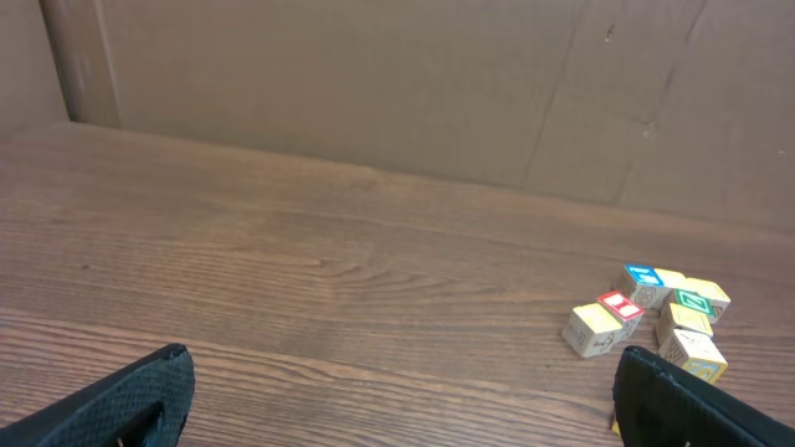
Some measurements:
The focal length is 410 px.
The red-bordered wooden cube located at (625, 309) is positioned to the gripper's right.
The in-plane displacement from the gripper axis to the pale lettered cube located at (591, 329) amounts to 15.4 centimeters right and 14.5 centimeters down.
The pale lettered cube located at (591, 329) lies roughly 27.8 centimeters from the fingertips.
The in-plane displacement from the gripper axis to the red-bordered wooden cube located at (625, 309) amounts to 19.6 centimeters right and 14.7 centimeters down.
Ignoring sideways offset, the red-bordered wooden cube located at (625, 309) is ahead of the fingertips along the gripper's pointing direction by 20.9 centimeters.
